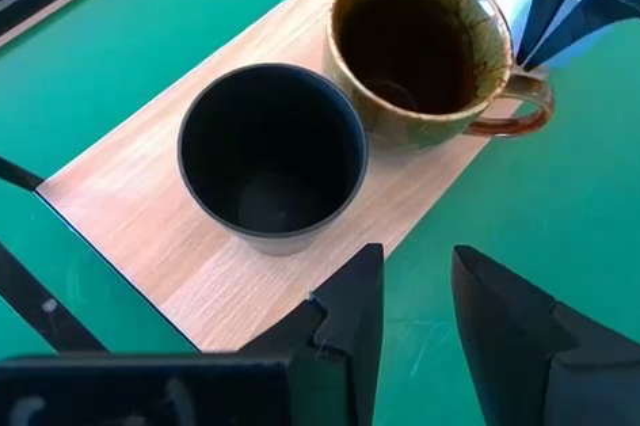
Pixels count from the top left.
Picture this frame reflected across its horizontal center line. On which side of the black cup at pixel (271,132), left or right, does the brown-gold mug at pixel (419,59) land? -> Right.
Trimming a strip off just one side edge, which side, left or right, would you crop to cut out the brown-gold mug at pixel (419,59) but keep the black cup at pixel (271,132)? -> Right.
